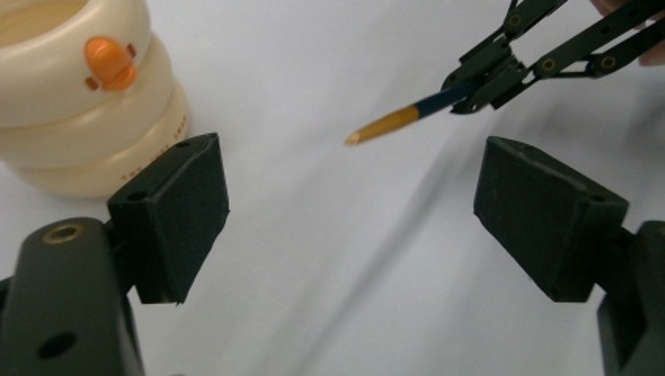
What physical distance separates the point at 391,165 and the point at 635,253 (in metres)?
0.168

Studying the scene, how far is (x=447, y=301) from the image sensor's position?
19.0cm

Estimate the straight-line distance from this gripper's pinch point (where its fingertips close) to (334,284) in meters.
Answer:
0.101

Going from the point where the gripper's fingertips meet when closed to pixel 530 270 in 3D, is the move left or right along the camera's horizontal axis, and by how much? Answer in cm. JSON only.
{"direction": "right", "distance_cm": 4.4}

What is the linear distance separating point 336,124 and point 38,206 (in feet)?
0.622

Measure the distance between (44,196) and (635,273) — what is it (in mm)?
267

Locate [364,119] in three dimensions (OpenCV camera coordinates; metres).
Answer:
(0.023, -0.049, 0.245)

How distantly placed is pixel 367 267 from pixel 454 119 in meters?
0.132

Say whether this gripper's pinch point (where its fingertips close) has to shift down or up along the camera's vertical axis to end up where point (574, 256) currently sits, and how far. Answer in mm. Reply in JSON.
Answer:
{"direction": "down", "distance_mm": 19}

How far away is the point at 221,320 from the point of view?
0.177m

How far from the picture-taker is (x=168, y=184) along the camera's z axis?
0.249 ft

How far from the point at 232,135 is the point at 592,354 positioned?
249mm

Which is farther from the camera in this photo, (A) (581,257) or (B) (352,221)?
(B) (352,221)

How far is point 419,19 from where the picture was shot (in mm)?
304

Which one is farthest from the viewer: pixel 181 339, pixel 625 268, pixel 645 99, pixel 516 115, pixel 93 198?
pixel 645 99

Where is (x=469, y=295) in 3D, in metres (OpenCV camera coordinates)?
(0.078, 0.061, 0.193)

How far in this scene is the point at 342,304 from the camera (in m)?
0.185

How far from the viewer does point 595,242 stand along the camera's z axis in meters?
0.072

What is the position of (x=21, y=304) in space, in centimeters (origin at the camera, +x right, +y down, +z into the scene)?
(-4.9, 1.8, 5.3)

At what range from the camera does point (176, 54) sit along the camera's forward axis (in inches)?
10.40

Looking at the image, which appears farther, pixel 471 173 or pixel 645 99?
pixel 645 99

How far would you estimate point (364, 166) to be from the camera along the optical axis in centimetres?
22.7

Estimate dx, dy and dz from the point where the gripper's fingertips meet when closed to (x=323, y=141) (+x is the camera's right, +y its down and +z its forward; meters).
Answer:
(-0.011, -0.027, 0.126)

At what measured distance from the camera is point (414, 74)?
0.270 m

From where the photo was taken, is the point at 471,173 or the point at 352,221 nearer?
the point at 352,221

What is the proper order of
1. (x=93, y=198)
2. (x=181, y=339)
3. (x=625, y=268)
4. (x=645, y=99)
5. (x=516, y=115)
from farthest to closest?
(x=645, y=99)
(x=516, y=115)
(x=93, y=198)
(x=181, y=339)
(x=625, y=268)

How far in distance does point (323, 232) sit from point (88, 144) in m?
0.128
